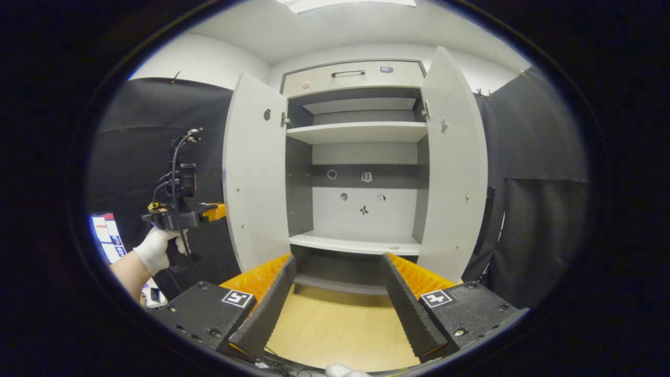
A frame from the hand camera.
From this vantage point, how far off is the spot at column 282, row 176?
55.3 cm or so.
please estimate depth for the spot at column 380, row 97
51.7 cm.
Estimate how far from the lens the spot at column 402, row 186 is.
Around 72.1 cm.
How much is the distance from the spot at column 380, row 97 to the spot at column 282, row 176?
About 48.7 cm.
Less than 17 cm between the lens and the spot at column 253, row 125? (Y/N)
N.
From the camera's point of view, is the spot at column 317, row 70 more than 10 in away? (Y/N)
Y.
